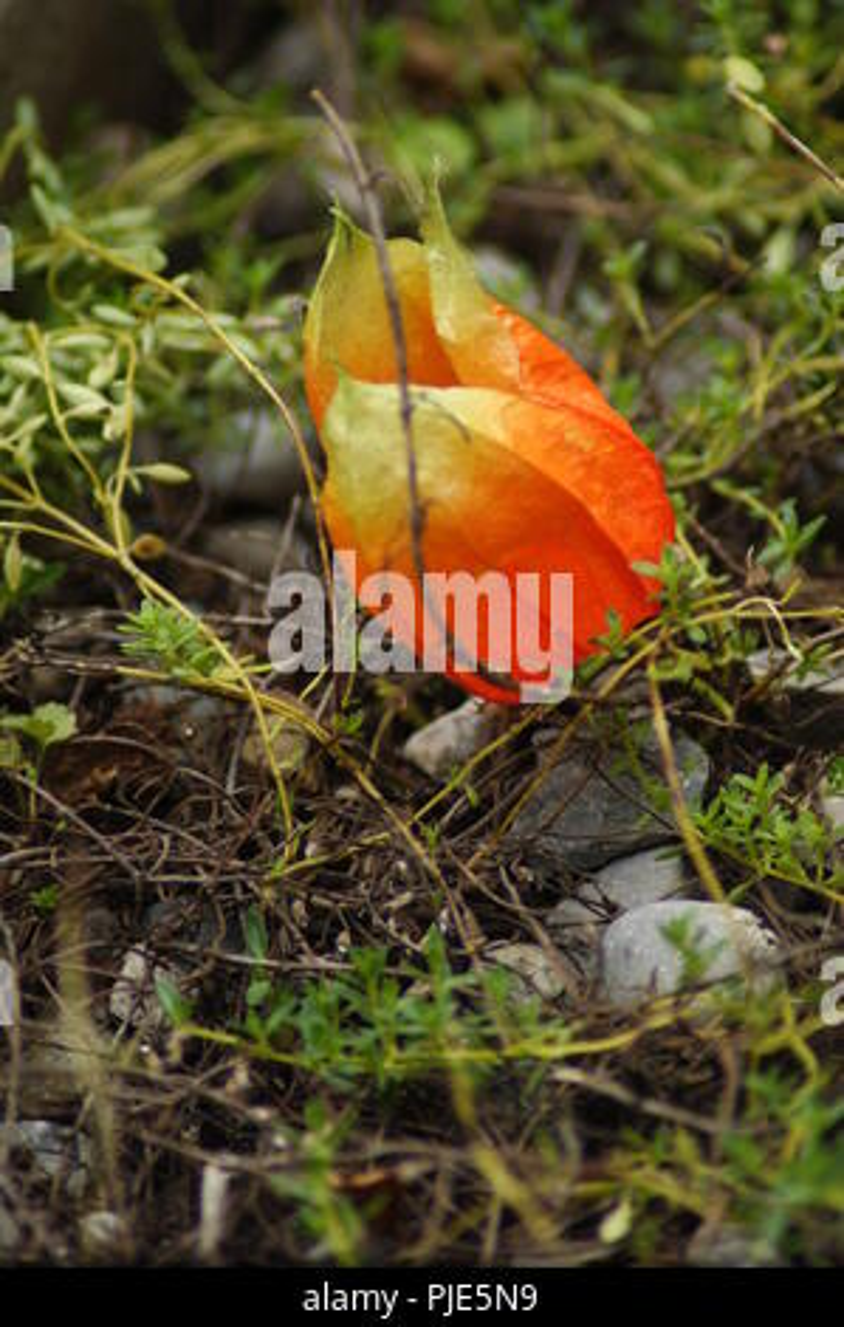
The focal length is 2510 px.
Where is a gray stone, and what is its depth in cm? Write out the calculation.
Location: (605, 806)
Edge pixels: (506, 842), (707, 760)
Apparent size = sqrt((707 - 506)^2 + (842 - 760)^2) = 217 px
Actual size: about 2.3 cm
Distance from the camera = focal length * actual size / apparent size = 2510 * 2.3 / 217 = 26.6 cm
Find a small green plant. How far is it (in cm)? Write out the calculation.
Location: (170, 642)
Edge pixels: (128, 616), (215, 670)
Apparent size = sqrt((215 - 128)^2 + (670 - 616)^2) = 102 px
Actual size: about 1.1 cm
Distance from the camera = focal length * actual size / apparent size = 2510 * 1.1 / 102 = 27.1 cm
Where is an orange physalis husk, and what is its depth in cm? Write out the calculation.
Location: (475, 453)
Edge pixels: (334, 232), (599, 633)
Apparent size = sqrt((599 - 334)^2 + (633 - 232)^2) = 481 px
Actual size: about 4.9 cm
Distance from the camera = focal length * actual size / apparent size = 2510 * 4.9 / 481 = 25.6 cm
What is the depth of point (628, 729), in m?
0.27
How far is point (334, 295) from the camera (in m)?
0.26
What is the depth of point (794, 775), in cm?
27.3
